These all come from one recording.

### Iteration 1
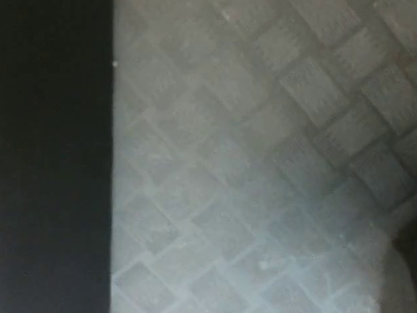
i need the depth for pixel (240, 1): ~10.1 centimeters.

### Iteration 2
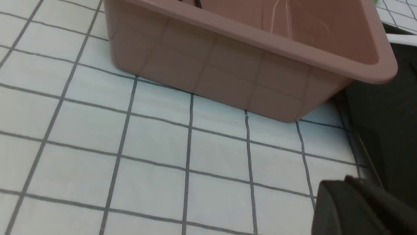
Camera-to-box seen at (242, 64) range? ~27.5 centimeters.
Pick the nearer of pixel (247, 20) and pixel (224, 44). Pixel (224, 44).

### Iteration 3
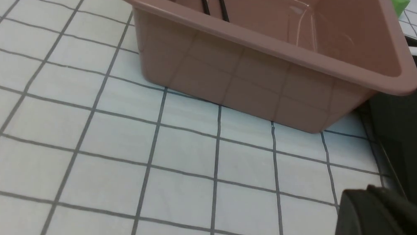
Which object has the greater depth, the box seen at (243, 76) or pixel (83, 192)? The box seen at (243, 76).
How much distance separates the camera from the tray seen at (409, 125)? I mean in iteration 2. ~38.0 centimeters.
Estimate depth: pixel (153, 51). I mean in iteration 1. ~10.4 centimeters.
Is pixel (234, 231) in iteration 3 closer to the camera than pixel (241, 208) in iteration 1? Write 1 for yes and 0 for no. 0
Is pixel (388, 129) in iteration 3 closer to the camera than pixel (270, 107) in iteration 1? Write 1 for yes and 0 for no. 0
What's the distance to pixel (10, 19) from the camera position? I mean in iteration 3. ~32.2 centimeters.
